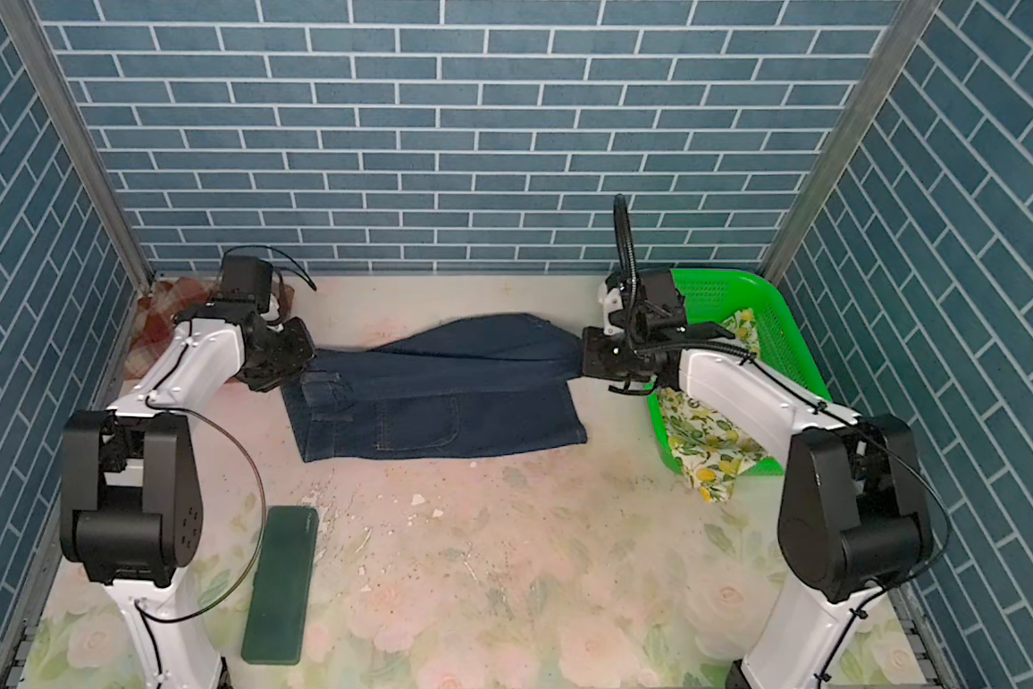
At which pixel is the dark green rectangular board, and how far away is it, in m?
(280, 586), 0.851 m
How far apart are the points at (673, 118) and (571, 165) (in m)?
0.169
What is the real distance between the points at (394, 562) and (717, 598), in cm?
42.7
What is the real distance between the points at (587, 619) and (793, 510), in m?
0.399
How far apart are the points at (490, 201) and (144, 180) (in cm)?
59.0
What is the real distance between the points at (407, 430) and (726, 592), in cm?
49.1
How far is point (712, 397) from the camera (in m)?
0.658
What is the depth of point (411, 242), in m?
1.225
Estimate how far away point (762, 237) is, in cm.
122.3
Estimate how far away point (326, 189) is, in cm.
113.4
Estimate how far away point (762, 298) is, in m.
1.103
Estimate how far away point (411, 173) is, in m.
1.106
